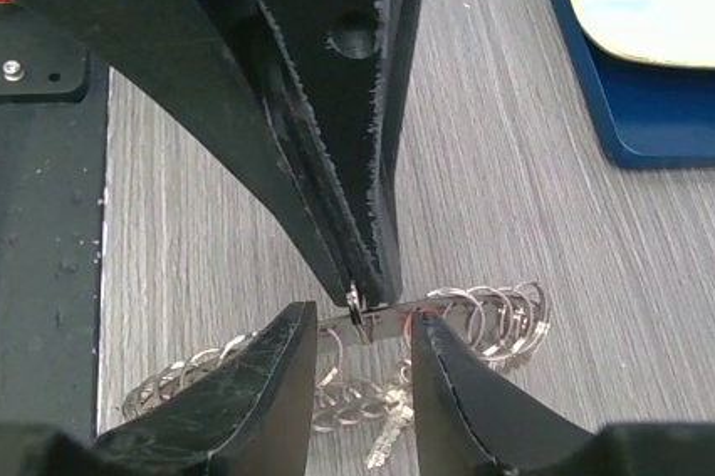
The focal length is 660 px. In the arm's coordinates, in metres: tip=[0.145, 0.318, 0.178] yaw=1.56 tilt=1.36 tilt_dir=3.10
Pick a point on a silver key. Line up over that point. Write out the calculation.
Silver key: pixel (400, 423)
Going straight down, the gripper lands at: (317, 453)
Gap right in the image ≈ 0.036 m
Gap up in the image ≈ 0.013 m
Image right, in the arm's axes = (cos(yaw), sin(yaw)) = (cos(1.56), sin(1.56)) = (0.011, 1.000)
Image up, in the arm's axes = (-sin(yaw), cos(yaw)) = (-1.000, 0.011)
Move = gap right × image right + gap up × image up = 0.036 × (0.011, 1.000) + 0.013 × (-1.000, 0.011) = (-0.013, 0.036) m
Goal = tip + move = (0.145, 0.318) + (-0.013, 0.036) = (0.132, 0.354) m
Distance to move = √((-0.013)² + 0.036²) = 0.038 m
Lined up before the move (within 0.02 m)? 0.038 ≥ 0.02, so no
